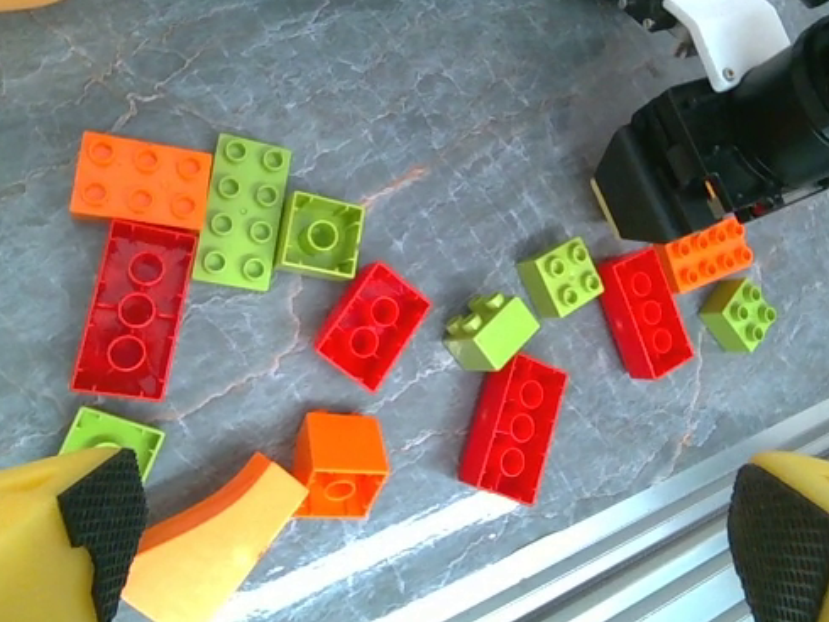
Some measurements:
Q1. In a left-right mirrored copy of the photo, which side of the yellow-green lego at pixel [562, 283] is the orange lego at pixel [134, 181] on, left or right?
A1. right

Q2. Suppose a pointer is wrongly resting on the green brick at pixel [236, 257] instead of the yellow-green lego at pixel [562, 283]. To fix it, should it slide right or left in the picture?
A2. right

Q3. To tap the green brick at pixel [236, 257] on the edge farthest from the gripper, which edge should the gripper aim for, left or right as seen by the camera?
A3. left

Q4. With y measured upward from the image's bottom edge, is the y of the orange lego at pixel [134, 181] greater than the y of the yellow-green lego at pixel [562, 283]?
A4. yes

